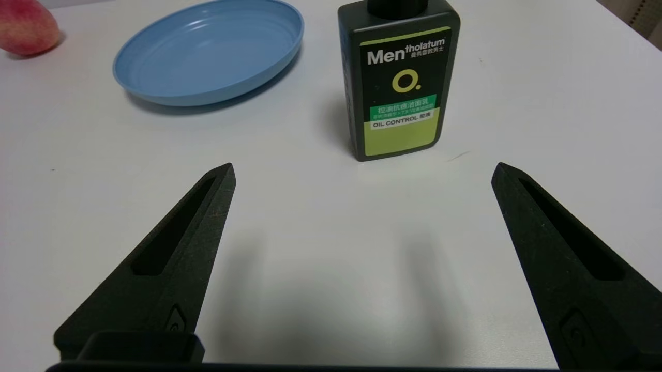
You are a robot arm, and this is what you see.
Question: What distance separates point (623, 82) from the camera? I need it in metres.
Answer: 0.28 m

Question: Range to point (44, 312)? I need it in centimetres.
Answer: 20 cm

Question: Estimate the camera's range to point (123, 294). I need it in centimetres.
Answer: 7 cm

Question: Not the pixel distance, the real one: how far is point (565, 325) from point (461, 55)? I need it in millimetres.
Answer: 308 mm

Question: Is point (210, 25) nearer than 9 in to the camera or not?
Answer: no

